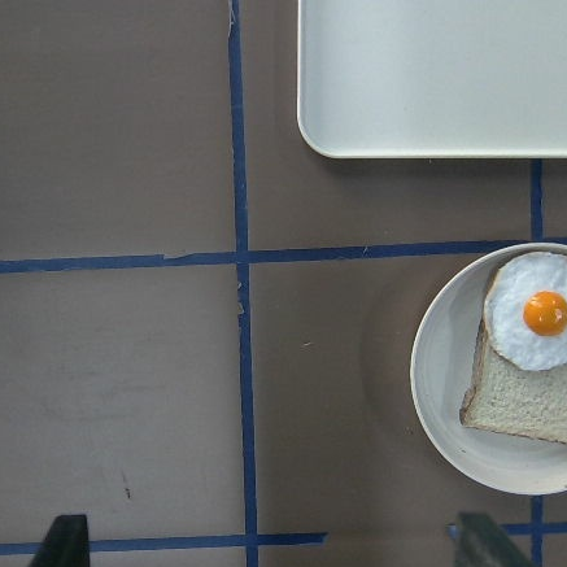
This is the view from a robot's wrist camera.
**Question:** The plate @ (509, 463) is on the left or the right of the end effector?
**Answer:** Right

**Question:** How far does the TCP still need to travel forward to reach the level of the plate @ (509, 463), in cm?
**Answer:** 32 cm

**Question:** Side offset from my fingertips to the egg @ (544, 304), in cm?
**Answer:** Right 23 cm

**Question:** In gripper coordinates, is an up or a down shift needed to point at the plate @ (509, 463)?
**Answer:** Down

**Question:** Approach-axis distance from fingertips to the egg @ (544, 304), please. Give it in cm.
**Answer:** 30 cm

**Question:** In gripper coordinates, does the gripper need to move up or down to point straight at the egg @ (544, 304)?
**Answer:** Up

